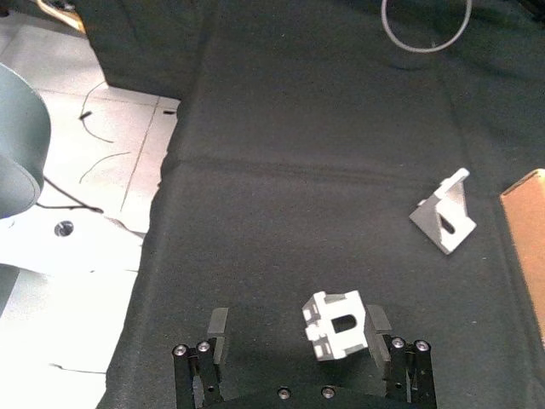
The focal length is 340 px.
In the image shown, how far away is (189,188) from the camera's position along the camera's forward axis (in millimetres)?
251

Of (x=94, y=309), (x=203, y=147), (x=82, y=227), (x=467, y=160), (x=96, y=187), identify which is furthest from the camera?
(x=96, y=187)

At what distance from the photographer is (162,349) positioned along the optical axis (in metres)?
0.201

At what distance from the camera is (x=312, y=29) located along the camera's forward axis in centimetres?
34.9

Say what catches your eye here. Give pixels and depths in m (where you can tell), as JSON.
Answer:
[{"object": "table", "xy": [298, 128], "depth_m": 0.287}, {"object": "angle iron", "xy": [338, 324]}]

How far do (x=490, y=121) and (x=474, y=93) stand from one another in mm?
36

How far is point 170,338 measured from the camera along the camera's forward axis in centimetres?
20.4

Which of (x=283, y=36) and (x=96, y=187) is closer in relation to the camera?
(x=283, y=36)

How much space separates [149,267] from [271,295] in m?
0.083

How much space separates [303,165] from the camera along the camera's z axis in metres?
0.271

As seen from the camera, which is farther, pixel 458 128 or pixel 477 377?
pixel 458 128

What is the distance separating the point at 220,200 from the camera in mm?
249

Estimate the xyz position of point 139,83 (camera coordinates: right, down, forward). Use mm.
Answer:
(-501, -458, 1259)

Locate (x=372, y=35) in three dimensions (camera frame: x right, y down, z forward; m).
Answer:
(0.108, -0.182, 0.356)

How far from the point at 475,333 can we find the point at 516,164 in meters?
0.166

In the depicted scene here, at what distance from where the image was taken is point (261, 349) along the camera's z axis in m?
0.207

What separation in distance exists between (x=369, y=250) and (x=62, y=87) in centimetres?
139.4

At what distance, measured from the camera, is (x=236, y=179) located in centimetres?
25.9
